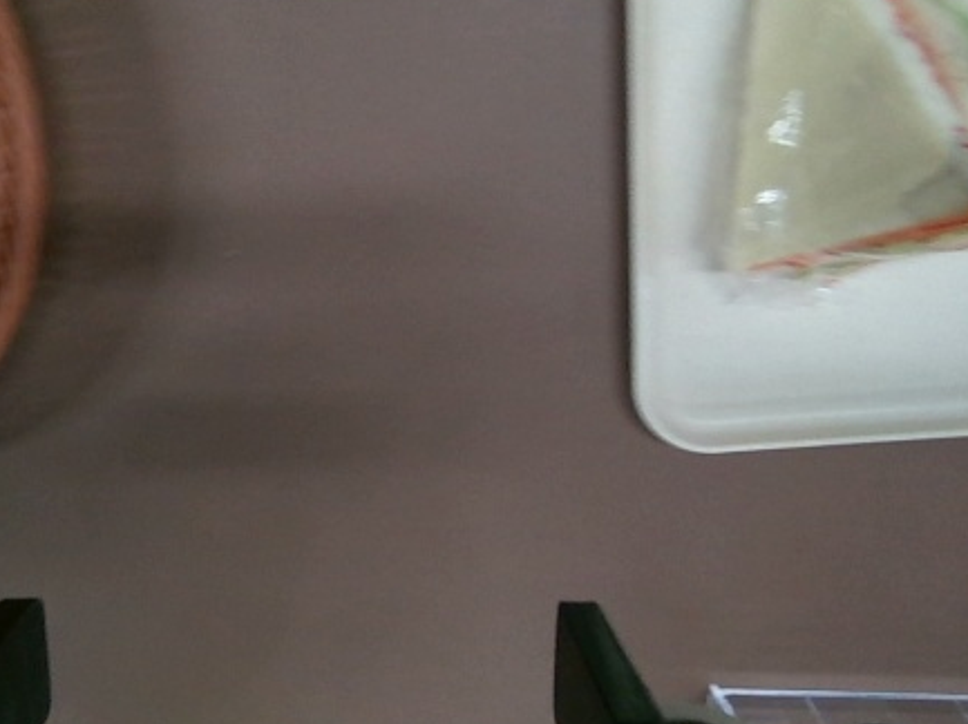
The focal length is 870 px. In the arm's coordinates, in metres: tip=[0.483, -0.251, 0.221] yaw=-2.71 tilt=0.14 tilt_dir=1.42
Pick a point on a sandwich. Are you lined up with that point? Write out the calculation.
Sandwich: pixel (879, 92)
Going straight down, the gripper lands at: (380, 318)
Error right in the picture ~ 0.183 m
Error up in the picture ~ 0.092 m
Picture right, in the arm's axes = (cos(yaw), sin(yaw)) = (cos(-2.71), sin(-2.71)) = (-0.908, -0.418)
Picture up, in the arm's axes = (-sin(yaw), cos(yaw)) = (0.418, -0.908)
Move = error right * picture right + error up * picture up = 0.183 * (-0.908, -0.418) + 0.092 * (0.418, -0.908) = (-0.128, -0.160) m
Target = tip + move = (0.483, -0.251) + (-0.128, -0.160) = (0.355, -0.411) m
Distance to move = sqrt((-0.128)**2 + (-0.160)**2) = 0.205 m
Lined up (within 0.02 m)? 0.205 >= 0.02, so no
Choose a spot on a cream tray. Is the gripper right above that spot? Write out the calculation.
Cream tray: pixel (837, 378)
Going straight down, the gripper lands at: (380, 318)
Error right in the picture ~ 0.192 m
Error up in the picture ~ -0.023 m
Picture right, in the arm's axes = (cos(yaw), sin(yaw)) = (cos(-2.71), sin(-2.71)) = (-0.908, -0.418)
Picture up, in the arm's axes = (-sin(yaw), cos(yaw)) = (0.418, -0.908)
Move = error right * picture right + error up * picture up = 0.192 * (-0.908, -0.418) + (-0.023) * (0.418, -0.908) = (-0.184, -0.059) m
Target = tip + move = (0.483, -0.251) + (-0.184, -0.059) = (0.299, -0.310) m
Distance to move = sqrt((-0.184)**2 + (-0.059)**2) = 0.193 m
Lined up (within 0.02 m)? 0.193 >= 0.02, so no
